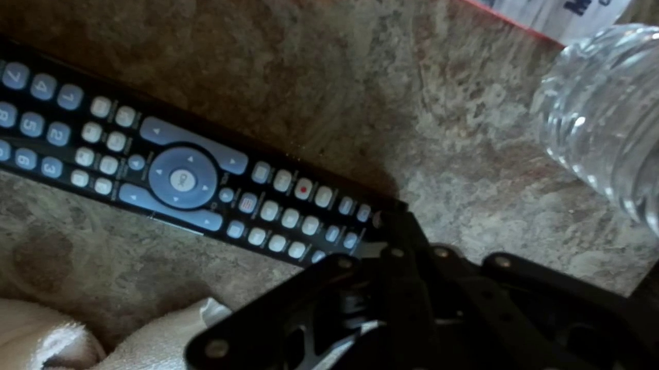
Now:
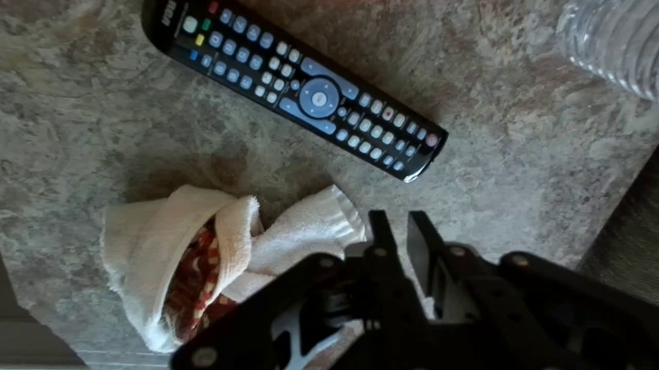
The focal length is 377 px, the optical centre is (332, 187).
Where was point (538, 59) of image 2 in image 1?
[504, 147]
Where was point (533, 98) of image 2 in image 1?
[496, 197]
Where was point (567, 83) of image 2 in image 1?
[542, 180]
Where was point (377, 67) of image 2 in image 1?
[268, 141]
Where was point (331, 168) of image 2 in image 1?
[206, 275]
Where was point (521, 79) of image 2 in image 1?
[480, 171]
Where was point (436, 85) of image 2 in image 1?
[358, 171]
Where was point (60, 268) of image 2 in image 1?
out of view
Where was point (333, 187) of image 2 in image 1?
[207, 302]
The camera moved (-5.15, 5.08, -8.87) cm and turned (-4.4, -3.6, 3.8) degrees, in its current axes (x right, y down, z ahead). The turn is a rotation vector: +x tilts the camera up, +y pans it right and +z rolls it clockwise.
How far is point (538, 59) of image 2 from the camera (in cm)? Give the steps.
In image 1: (504, 147)
Lens distortion: small
Corrected for the turn = (504, 147) rotated by (4.4, 3.6, -3.8) degrees = (532, 103)
Parallax in y = 103 - 59 = 44 px
Pixels from centre = 103 - 187 = -84 px
Depth = (focal length * move down - pixels from centre * move ahead) / parallax = (377 * 5.08 - (-84) * (-8.87)) / 44 = (1915.16 - 745.08) / 44 = 1170.08 / 44 = 26.6 cm
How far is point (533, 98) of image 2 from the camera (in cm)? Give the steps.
In image 1: (496, 197)
Lens distortion: small
Corrected for the turn = (496, 197) rotated by (4.4, 3.6, -3.8) degrees = (525, 156)
Parallax in y = 156 - 98 = 58 px
Pixels from centre = 156 - 187 = -31 px
Depth = (focal length * move down - pixels from centre * move ahead) / parallax = (377 * 5.08 - (-31) * (-8.87)) / 58 = (1915.16 - 274.97) / 58 = 1640.19 / 58 = 28.3 cm
